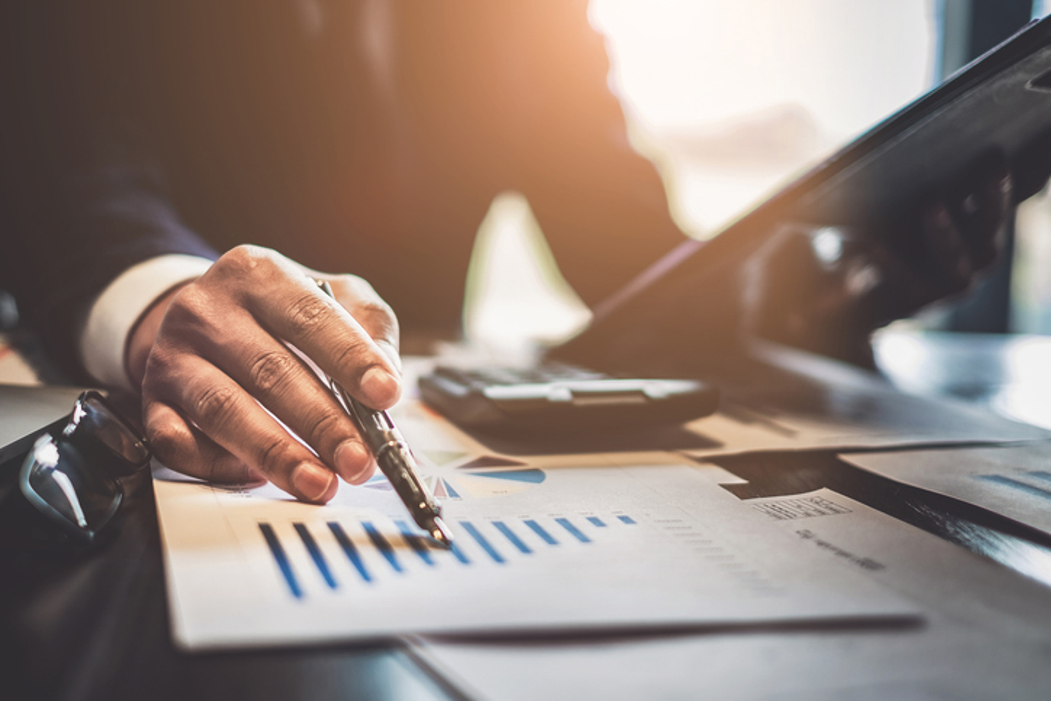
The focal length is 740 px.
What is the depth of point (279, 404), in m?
0.325
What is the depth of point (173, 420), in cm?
33.6
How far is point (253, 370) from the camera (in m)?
0.333
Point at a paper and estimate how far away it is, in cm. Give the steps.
Position in the image: (497, 556)
Edges: (166, 556), (903, 603)
Span in pixels = √((903 - 166)² + (603 - 556)²) = 738 px
True span ≈ 24.6 cm
Distance = focal length · true span / span in pixels = 740 · 24.6 / 738 = 24.7 cm
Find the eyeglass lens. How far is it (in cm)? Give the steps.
Position in the image: (71, 485)
Edges: (34, 449), (108, 520)
Span in pixels = √((108 - 34)² + (520 - 449)²) = 103 px
True span ≈ 3.7 cm
Distance = focal length · true span / span in pixels = 740 · 3.7 / 103 = 26.6 cm
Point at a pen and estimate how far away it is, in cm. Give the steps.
Position in the image: (394, 457)
Edges: (315, 280), (446, 547)
Span in pixels = √((446 - 315)² + (547 - 280)²) = 297 px
True span ≈ 11.6 cm
Distance = focal length · true span / span in pixels = 740 · 11.6 / 297 = 28.9 cm
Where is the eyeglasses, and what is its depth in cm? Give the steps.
Position in the image: (82, 470)
Edges: (48, 539), (115, 410)
Span in pixels = √((115 - 48)² + (539 - 410)²) = 145 px
True span ≈ 5.4 cm
Distance = focal length · true span / span in pixels = 740 · 5.4 / 145 = 27.6 cm
